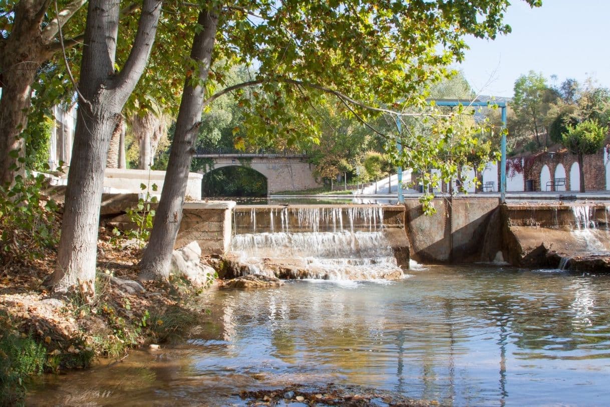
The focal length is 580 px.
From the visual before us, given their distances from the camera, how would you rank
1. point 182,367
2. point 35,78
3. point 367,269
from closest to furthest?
point 182,367
point 35,78
point 367,269

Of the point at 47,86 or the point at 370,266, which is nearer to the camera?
the point at 47,86

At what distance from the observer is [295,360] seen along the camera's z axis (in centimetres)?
551

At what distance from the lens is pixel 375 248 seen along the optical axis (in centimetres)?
1382

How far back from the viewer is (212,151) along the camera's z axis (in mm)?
62312

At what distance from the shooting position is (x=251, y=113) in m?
8.77

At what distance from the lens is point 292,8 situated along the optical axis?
8.88 meters

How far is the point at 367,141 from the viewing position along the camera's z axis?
4894 cm

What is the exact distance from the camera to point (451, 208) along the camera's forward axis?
14789mm

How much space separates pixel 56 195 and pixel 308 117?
5146mm

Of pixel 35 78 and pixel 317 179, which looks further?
pixel 317 179

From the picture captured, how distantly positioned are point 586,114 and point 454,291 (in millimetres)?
37372

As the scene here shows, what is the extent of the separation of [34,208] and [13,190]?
0.47 m

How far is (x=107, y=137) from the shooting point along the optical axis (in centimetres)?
594

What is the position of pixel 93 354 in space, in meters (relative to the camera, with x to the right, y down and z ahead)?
(-1.91, 1.36, 5.21)

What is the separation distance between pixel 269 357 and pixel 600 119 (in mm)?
42564

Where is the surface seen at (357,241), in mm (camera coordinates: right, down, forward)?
(1268, 919, 13859)

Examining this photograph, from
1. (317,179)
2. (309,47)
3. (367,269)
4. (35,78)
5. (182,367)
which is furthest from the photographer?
(317,179)

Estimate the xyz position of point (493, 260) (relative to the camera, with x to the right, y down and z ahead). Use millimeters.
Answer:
(4785, 1459, 14695)

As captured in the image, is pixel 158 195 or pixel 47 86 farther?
pixel 158 195

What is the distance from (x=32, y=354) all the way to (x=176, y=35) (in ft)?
18.8

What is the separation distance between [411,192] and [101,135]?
1648 inches

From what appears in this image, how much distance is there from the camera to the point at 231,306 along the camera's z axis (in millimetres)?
8500
